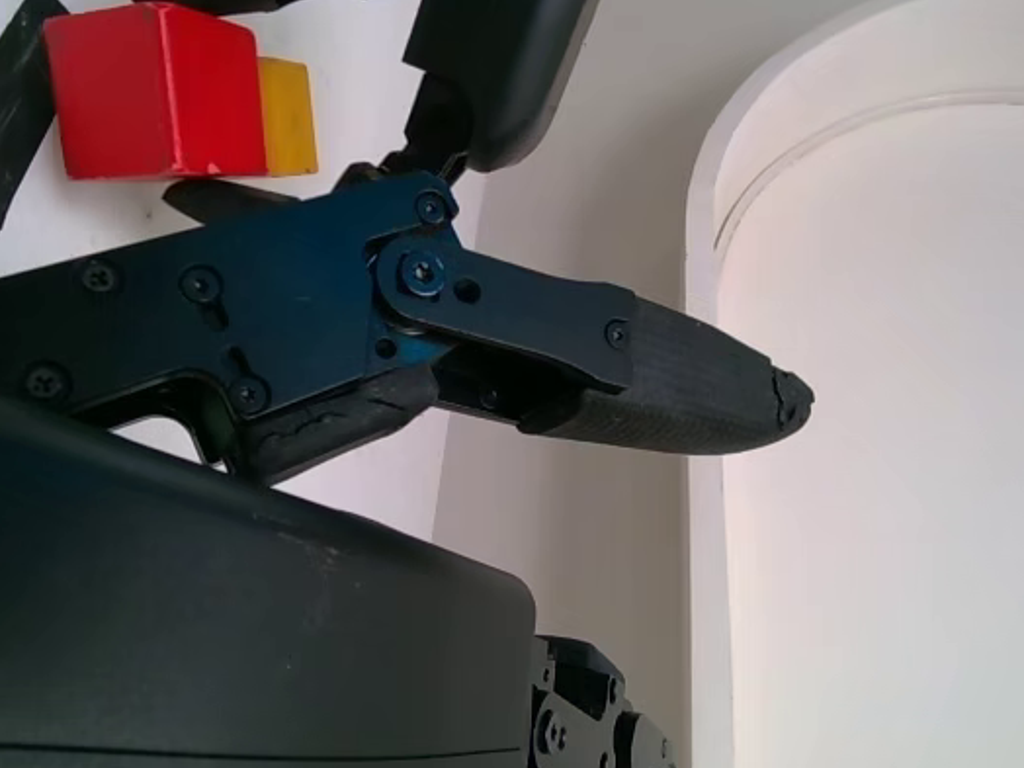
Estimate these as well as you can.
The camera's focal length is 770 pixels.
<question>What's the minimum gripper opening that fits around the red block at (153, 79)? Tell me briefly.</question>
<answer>Something like 0.068 m.</answer>
